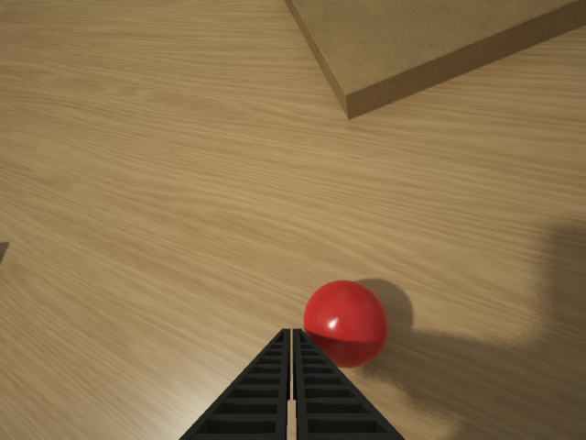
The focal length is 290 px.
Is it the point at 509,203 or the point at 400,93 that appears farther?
the point at 400,93

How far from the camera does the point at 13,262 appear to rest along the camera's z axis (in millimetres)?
224

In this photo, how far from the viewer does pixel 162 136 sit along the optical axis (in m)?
0.24

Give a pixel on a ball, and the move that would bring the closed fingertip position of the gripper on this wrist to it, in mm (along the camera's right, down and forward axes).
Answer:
[346, 323], offset (21, -12, -11)

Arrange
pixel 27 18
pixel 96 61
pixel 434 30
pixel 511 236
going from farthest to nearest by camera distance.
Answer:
1. pixel 27 18
2. pixel 96 61
3. pixel 434 30
4. pixel 511 236

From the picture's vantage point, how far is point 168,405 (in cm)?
15.0

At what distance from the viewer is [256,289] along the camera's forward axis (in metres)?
0.17

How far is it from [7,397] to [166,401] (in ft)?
0.36

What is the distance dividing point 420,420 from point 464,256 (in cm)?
7.7

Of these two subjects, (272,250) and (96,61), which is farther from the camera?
(96,61)

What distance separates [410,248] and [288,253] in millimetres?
67

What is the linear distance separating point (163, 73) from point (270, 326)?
0.880 feet

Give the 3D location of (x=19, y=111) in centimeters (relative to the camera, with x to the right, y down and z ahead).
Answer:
(-31.0, -12.3, 32.7)

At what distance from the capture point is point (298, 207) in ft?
0.59

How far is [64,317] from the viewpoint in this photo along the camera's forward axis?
0.19 meters

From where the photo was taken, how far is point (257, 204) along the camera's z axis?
7.48 inches

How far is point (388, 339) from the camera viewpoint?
0.451 feet

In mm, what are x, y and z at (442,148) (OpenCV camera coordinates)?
(91, -43, 174)
